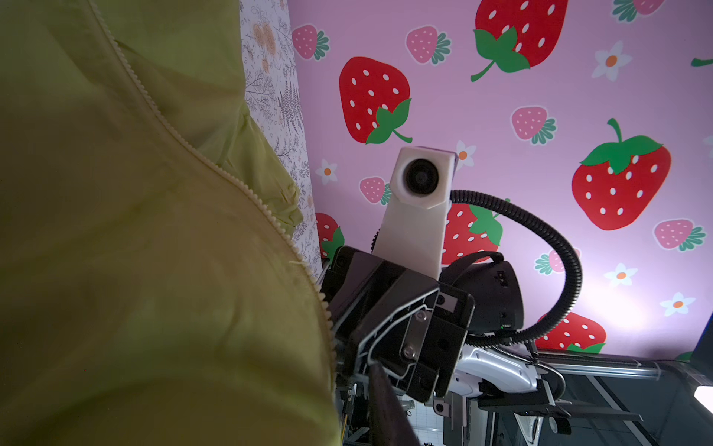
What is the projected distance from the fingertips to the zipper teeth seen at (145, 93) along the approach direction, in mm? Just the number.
101
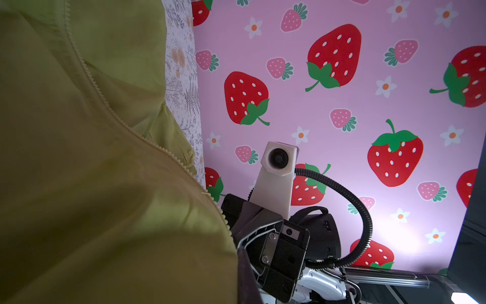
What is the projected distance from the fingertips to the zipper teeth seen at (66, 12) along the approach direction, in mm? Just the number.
121
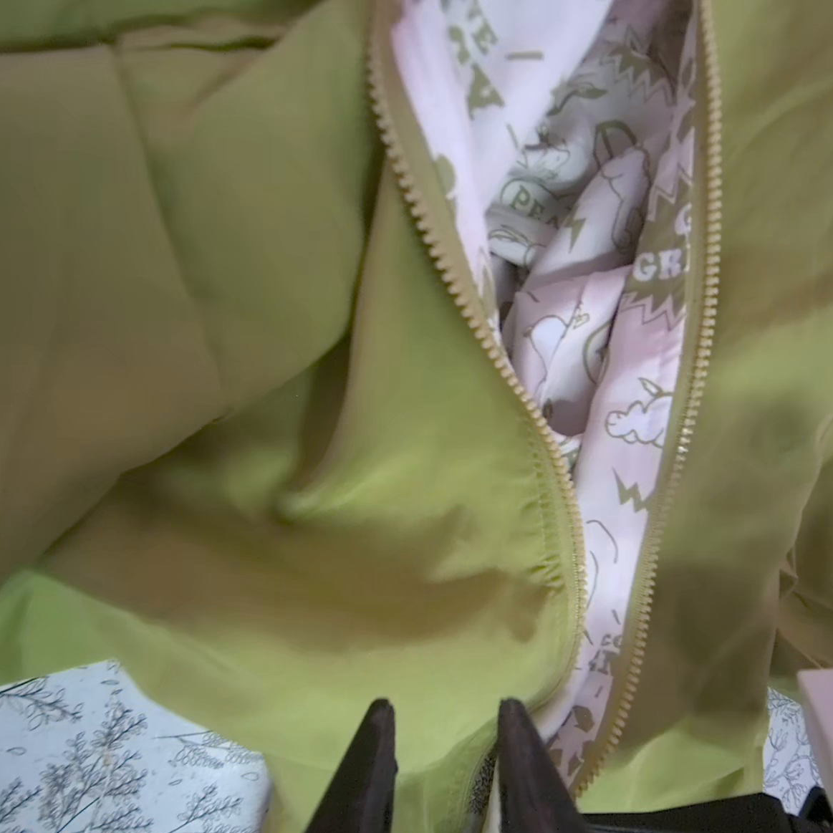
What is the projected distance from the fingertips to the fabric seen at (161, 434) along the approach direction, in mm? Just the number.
46
